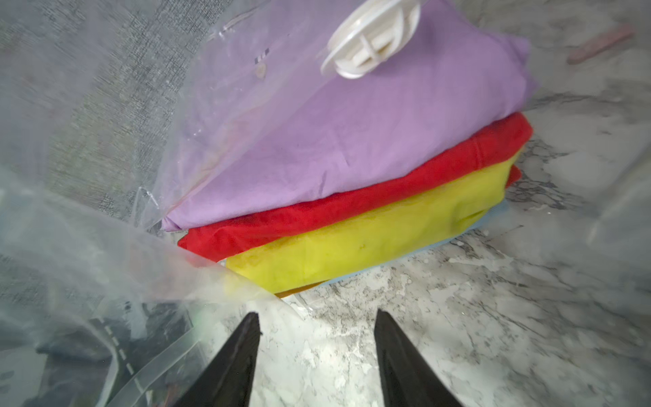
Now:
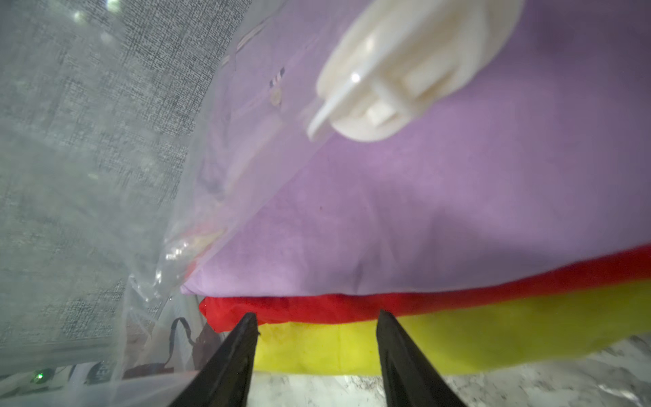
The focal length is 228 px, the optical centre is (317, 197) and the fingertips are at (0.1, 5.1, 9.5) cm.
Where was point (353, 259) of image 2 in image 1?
[320, 171]
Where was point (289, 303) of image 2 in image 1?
[267, 218]
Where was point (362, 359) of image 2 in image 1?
[321, 263]
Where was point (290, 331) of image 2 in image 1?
[263, 254]
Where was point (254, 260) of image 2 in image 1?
[241, 186]
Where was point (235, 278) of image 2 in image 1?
[224, 200]
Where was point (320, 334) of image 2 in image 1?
[289, 250]
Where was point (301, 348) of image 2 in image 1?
[273, 265]
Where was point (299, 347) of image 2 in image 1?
[272, 265]
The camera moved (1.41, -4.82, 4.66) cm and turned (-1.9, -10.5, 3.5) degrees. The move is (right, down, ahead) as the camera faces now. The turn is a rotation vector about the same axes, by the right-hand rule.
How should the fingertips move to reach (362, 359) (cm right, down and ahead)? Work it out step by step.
Match in image 1: (321, 263)
Lens distortion: small
With the camera's turn undone = (321, 263) rotated by (1.9, 10.5, -3.5) degrees = (367, 255)
Shift in y = 255 - 359 = -104 px
Pixels from centre = 255 - 197 = 58 px
Depth = (focal length × move down - pixels from centre × move ahead) / shift = (228 × (-4.82) - 58 × 4.66) / (-104) = (-1098.96 - 270.28) / (-104) = -1369.24 / (-104) = 13.2 cm
Right of the camera ≈ 2.7 cm
Down from the camera ≈ 8.8 cm
From the fingertips = (right, down, depth) - fingertips = (2.7, 8.8, 13.2) - (0.1, 5.1, 9.5) = (2.6, 3.7, 3.7) cm
Between the fingers? no
